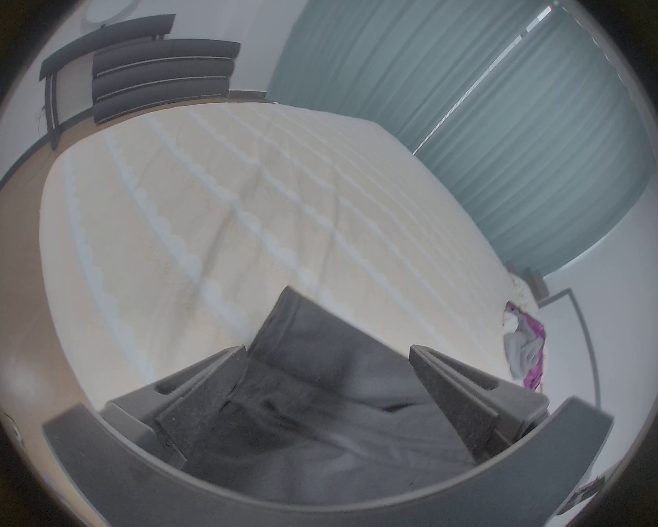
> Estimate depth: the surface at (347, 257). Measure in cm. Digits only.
22.4
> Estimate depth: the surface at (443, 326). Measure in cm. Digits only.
26.1
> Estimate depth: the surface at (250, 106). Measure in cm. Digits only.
32.2
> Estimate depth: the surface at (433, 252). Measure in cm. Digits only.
36.1
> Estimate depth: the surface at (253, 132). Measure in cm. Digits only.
26.9
